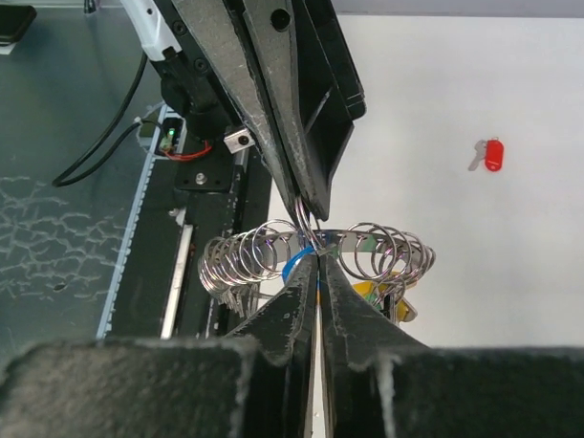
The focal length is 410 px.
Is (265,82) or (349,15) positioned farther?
(349,15)

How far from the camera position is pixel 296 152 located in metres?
0.16

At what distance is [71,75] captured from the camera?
0.64m

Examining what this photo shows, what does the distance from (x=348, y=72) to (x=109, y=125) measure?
1.487ft

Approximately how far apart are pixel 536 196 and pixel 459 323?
0.20 m

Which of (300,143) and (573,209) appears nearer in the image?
(300,143)

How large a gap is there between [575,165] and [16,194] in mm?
715

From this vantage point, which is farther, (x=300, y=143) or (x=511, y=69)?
(x=511, y=69)

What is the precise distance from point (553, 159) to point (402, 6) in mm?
384

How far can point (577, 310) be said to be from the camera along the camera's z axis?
1.371 feet

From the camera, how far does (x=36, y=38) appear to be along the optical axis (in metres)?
0.68

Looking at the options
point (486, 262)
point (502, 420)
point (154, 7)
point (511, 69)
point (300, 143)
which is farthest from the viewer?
point (511, 69)

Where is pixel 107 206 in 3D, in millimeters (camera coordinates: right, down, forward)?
(-227, -16, 526)

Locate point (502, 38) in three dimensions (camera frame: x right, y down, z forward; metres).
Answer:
(0.325, -0.279, 0.607)

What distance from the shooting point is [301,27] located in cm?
18.4

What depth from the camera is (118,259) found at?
491 mm

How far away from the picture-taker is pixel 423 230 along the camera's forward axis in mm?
475

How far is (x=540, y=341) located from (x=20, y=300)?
0.57 meters

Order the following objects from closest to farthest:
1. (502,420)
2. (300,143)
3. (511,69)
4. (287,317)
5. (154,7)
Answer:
(502,420)
(287,317)
(300,143)
(154,7)
(511,69)

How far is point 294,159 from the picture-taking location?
156mm

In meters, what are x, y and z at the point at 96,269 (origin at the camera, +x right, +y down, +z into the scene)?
(-0.224, 0.058, 0.488)

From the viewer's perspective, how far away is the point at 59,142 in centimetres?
57.9

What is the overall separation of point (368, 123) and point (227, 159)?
7.64 inches
